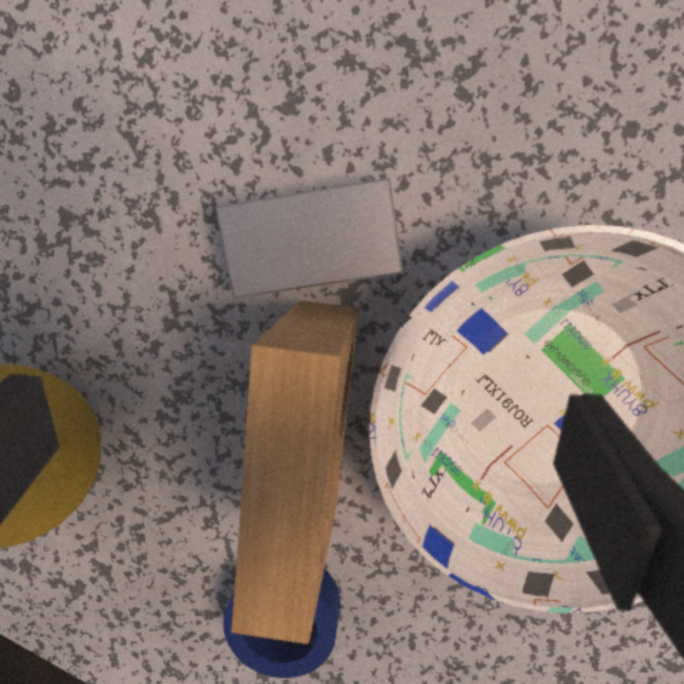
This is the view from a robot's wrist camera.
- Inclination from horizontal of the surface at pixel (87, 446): 89 deg
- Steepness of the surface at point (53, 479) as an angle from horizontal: 63 deg
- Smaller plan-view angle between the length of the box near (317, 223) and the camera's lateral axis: 9 deg
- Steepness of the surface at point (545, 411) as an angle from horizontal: 0 deg
